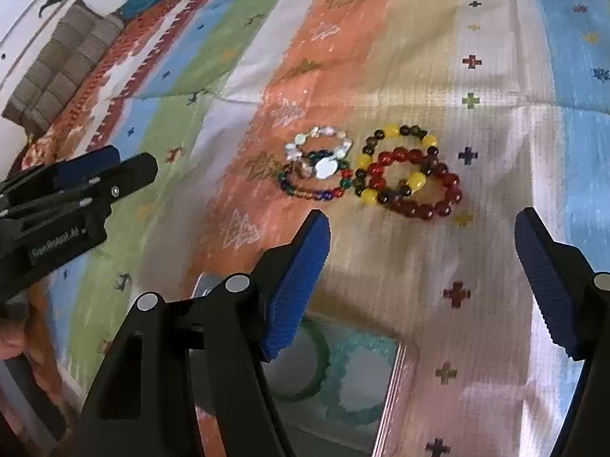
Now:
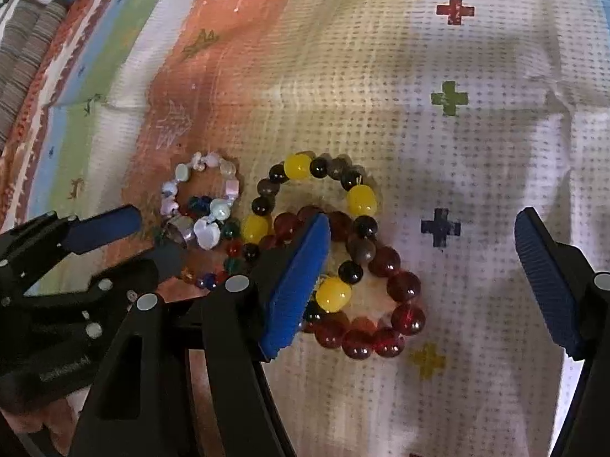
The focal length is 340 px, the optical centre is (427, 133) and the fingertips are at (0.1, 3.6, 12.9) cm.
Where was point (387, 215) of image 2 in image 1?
[441, 150]
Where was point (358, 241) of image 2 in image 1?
[428, 159]
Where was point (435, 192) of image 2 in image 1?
[465, 140]
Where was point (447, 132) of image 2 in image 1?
[469, 115]
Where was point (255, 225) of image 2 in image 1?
[364, 159]
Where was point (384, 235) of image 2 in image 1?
[440, 157]
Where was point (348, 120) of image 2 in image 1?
[418, 110]
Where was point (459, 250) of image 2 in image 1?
[477, 164]
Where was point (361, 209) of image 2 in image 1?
[429, 145]
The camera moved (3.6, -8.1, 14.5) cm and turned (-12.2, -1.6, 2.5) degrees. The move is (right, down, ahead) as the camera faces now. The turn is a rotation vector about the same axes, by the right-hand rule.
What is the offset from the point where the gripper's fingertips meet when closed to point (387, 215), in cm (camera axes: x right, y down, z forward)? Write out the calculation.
In image 1: (441, 150)
Lens distortion: small
With the camera's turn undone = (441, 150) rotated by (12.2, 1.6, -2.5) degrees = (450, 76)
Disparity in y = 76 − 215 = -139 px
Pixels from centre = 76 − 133 = -57 px
Depth = (focal length × move down − pixels from centre × move ahead) ÷ disparity = (340 × (-8.1) − (-57) × 14.5) ÷ (-139) = (-2754 − (-826.5)) ÷ (-139) = -1927.5 ÷ (-139) = 13.9 cm
Right of the camera = (x − centre x) × depth ÷ focal length = (387 − 427) × 13.9 ÷ 340 = -1.6 cm
Down from the camera = (y − centre y) × depth ÷ focal length = (215 − 133) × 13.9 ÷ 340 = 3.4 cm
Offset = (right, down, depth) − fingertips = (-1.6, 3.4, 13.9) − (0.1, 3.6, 12.9) = (-1.7, -0.2, 1.0) cm
If I closed now, would that point be between the fingertips? maybe
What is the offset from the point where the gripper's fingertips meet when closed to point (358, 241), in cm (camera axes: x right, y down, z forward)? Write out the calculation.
In image 1: (428, 159)
Lens distortion: small
With the camera's turn undone = (428, 159) rotated by (12.2, 1.6, -2.5) degrees = (437, 86)
Disparity in y = 86 − 241 = -155 px
Pixels from centre = 86 − 133 = -47 px
Depth = (focal length × move down − pixels from centre × move ahead) ÷ disparity = (340 × (-8.1) − (-47) × 14.5) ÷ (-155) = (-2754 − (-681.5)) ÷ (-155) = -2072.5 ÷ (-155) = 13.4 cm
Right of the camera ≈ -2.9 cm
Down from the camera ≈ 4.5 cm
Offset = (right, down, depth) − fingertips = (-2.9, 4.5, 13.4) − (0.1, 3.6, 12.9) = (-3.0, 0.9, 0.5) cm
If I closed now, would that point be between the fingertips? maybe
